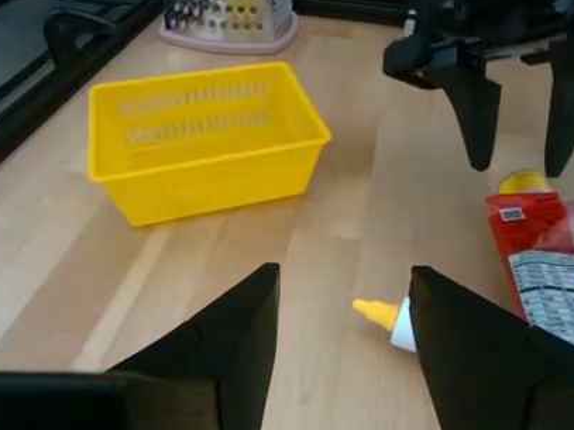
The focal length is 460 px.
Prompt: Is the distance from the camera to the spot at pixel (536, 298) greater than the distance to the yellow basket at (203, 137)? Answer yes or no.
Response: no

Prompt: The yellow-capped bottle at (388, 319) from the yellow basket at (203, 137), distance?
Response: 8.7 in or so.

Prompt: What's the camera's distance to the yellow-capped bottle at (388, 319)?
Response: 9.6 in, roughly.

